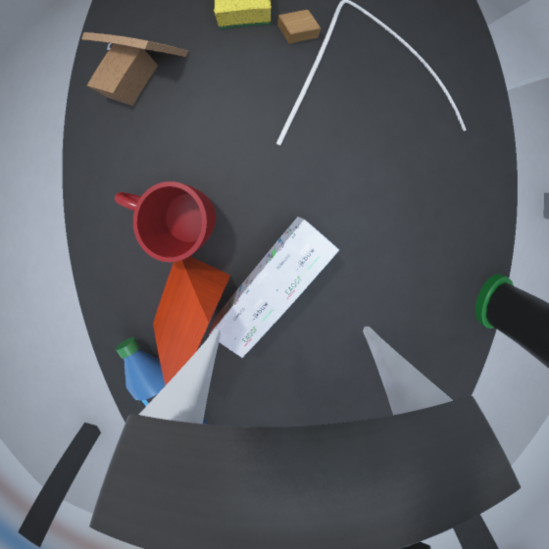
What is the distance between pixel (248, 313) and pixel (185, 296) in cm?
6.4
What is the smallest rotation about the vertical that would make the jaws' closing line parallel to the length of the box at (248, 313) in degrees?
50
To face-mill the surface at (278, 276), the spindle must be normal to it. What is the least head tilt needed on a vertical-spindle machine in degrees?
0
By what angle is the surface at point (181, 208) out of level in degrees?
0
